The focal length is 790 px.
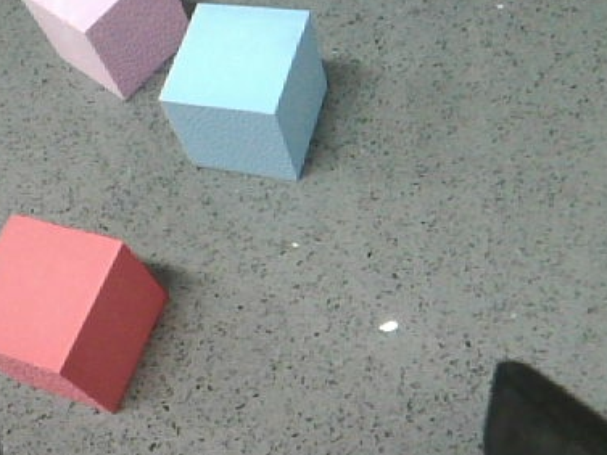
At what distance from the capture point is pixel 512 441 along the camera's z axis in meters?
0.109

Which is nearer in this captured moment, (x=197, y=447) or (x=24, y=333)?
(x=24, y=333)

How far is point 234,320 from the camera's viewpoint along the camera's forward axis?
37.4 cm

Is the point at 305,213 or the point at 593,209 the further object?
the point at 305,213

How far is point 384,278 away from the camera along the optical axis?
371 millimetres

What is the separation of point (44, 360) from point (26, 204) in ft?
0.464

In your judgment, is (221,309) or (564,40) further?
(564,40)

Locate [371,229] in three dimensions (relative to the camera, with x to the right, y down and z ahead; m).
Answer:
(0.032, 0.001, 0.385)

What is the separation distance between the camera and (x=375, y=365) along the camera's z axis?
0.353 m

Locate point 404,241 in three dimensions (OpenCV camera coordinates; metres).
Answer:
(0.047, 0.007, 0.379)

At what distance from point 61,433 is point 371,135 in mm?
210

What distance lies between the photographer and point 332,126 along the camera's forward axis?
0.417 m

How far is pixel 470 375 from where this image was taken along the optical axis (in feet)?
1.129

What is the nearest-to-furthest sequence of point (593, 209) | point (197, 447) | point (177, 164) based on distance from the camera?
point (197, 447)
point (593, 209)
point (177, 164)

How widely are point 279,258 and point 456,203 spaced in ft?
0.288

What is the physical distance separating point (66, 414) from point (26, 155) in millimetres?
160

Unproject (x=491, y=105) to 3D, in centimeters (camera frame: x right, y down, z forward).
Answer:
(9.4, -6.1, 40.7)

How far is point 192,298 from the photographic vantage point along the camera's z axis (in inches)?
15.09

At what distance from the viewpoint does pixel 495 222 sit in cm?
37.6

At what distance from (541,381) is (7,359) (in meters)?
0.266

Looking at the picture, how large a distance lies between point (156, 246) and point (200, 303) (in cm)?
4.1

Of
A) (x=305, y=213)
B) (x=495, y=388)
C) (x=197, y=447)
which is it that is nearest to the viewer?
(x=495, y=388)

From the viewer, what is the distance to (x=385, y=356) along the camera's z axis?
35.4 cm
